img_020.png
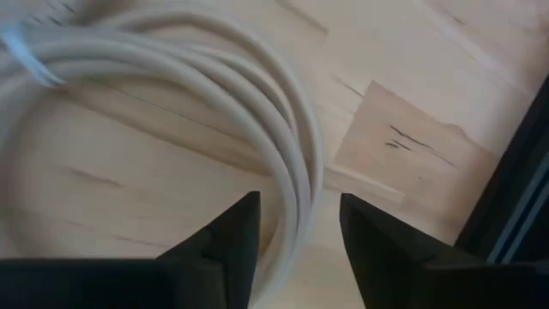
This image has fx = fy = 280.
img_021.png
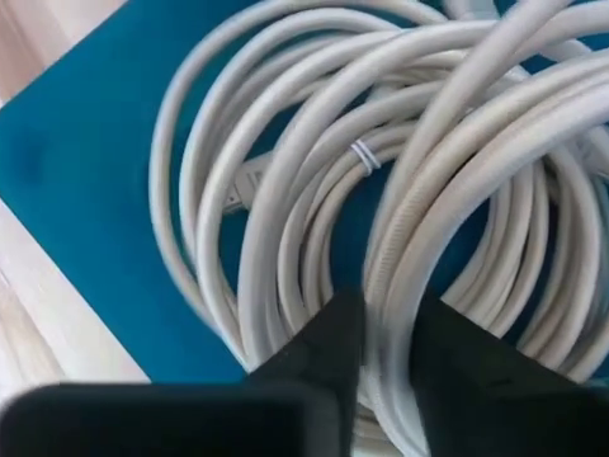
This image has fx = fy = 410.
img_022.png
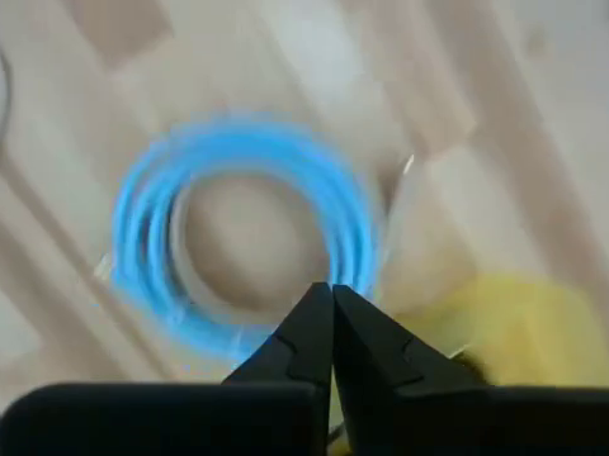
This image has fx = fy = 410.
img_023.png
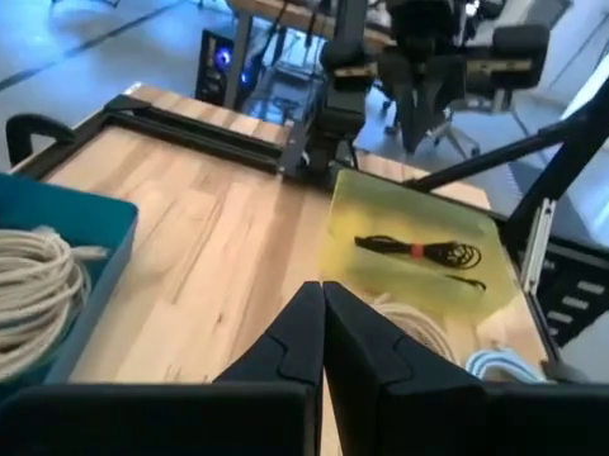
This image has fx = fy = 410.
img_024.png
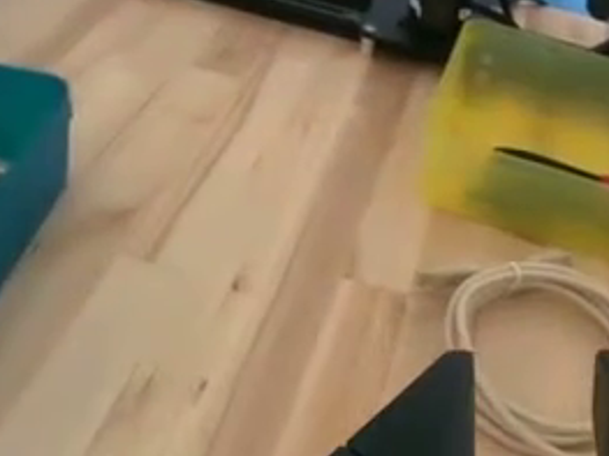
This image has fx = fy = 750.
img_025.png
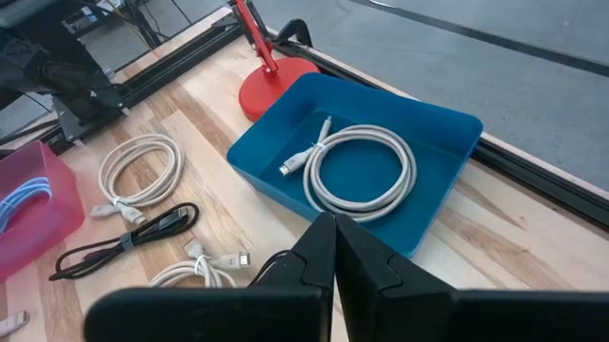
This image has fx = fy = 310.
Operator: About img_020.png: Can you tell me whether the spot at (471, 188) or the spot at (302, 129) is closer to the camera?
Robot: The nearer one is the spot at (302, 129).
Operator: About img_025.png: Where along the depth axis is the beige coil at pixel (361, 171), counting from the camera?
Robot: I'd say 0.411 m.
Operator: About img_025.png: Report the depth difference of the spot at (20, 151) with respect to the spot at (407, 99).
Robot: The gap is 0.139 m.
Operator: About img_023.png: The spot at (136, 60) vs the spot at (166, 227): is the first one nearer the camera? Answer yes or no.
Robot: no
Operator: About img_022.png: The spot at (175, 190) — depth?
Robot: It's about 0.247 m away.
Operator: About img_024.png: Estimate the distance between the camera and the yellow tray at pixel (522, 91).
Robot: Maybe 0.646 m.
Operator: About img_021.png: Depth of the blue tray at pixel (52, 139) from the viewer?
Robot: Looks like 0.149 m.
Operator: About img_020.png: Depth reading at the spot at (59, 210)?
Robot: That's 0.109 m.
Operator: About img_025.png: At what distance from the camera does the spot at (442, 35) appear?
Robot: 1.942 m or so.
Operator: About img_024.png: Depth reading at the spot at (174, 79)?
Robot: About 0.633 m from the camera.
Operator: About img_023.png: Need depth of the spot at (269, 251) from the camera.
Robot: Close to 0.566 m.
